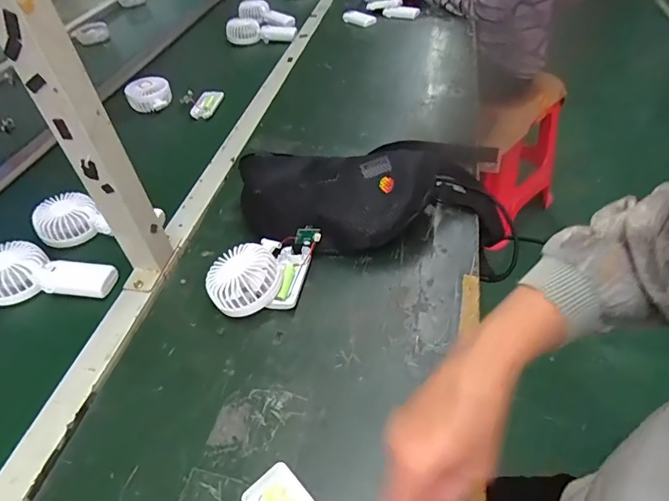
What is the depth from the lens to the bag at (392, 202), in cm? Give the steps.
Edges: (242, 187), (511, 218)
Physical span parallel to the image plane ~ 37.6 cm
Apparent span = sqrt((511 - 242)**2 + (218 - 187)**2) = 271 px
Focal length ~ 450 px
Depth = focal length * physical span / apparent span = 450 * 37.6 / 271 = 62.4 cm
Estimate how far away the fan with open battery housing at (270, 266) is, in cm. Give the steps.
Edges: (204, 286), (311, 258)
Physical span parallel to the image plane ~ 13.5 cm
Apparent span = sqrt((311 - 204)**2 + (286 - 258)**2) = 111 px
Depth = focal length * physical span / apparent span = 450 * 13.5 / 111 = 54.7 cm
